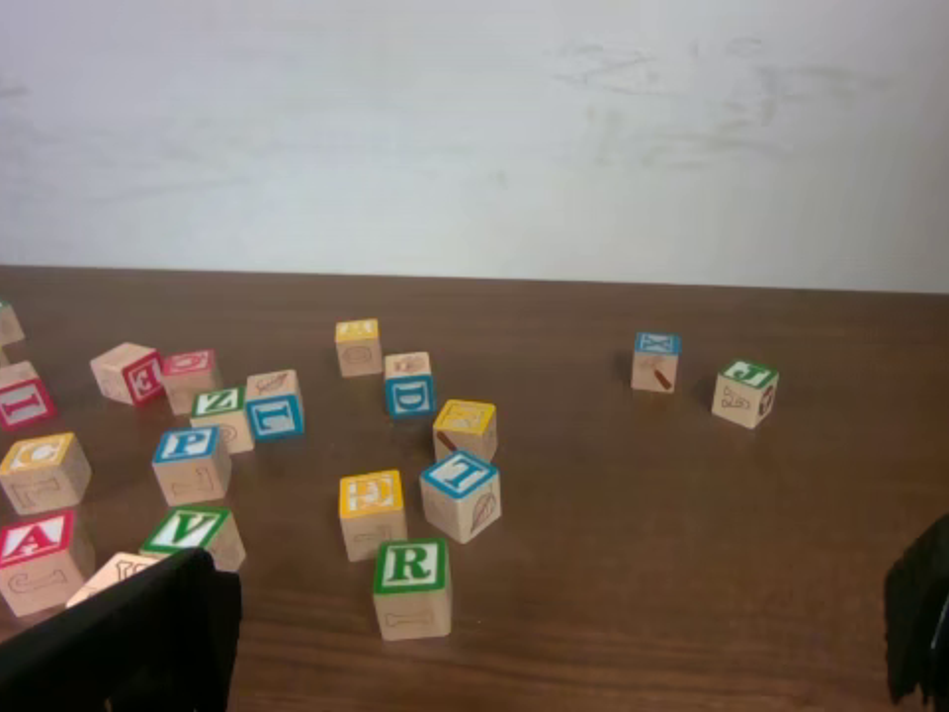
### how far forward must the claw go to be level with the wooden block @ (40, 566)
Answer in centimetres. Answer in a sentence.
For the fingertips to be even with the wooden block @ (40, 566), the arm must advance 14.7 centimetres.

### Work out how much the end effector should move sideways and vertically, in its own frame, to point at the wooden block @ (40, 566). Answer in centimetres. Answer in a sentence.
The alignment correction needed for the wooden block @ (40, 566) in the gripper's own frame is 22.3 centimetres to the left and 13.5 centimetres down.

